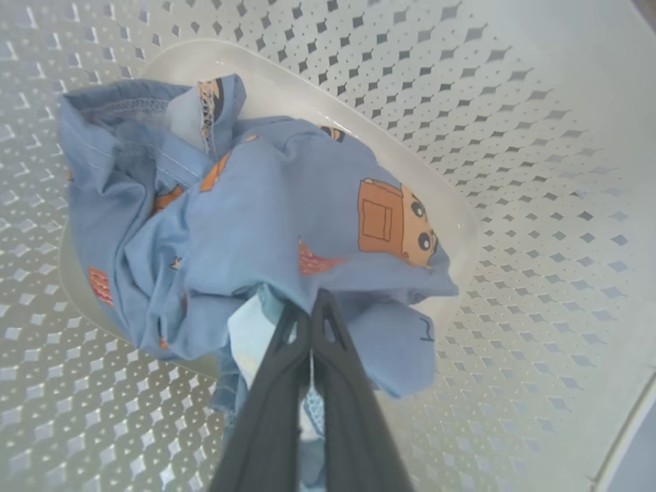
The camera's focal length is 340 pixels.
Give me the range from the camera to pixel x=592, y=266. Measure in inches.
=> About 6.4 in.
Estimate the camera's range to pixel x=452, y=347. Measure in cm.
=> I'd say 21.9 cm.
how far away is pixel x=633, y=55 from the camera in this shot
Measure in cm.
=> I'd estimate 9.8 cm.
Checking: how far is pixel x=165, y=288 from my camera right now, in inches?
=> I'd say 5.6 in.
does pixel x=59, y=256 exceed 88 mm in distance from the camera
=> yes
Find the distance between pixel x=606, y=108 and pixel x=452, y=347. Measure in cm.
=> I get 15.5 cm.
